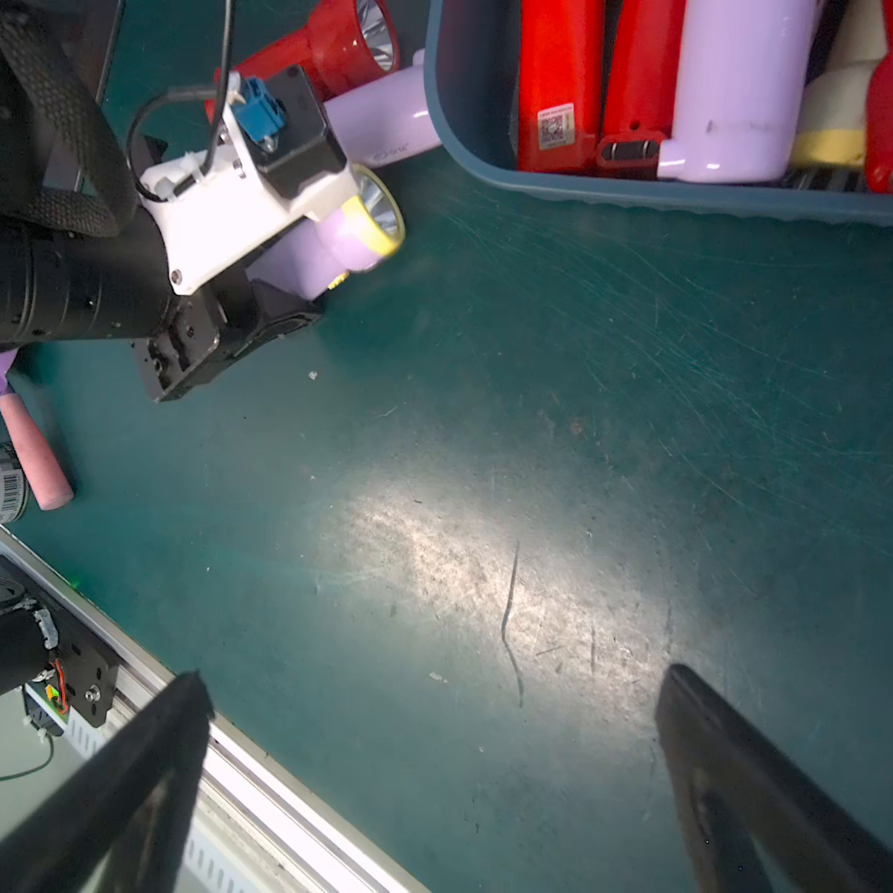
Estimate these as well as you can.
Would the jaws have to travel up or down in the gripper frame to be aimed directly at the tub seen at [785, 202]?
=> Up.
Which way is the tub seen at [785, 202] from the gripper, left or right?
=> Right.
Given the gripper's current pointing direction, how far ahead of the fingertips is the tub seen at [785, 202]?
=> 108 millimeters.
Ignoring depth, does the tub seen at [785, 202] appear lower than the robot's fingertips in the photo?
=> No.
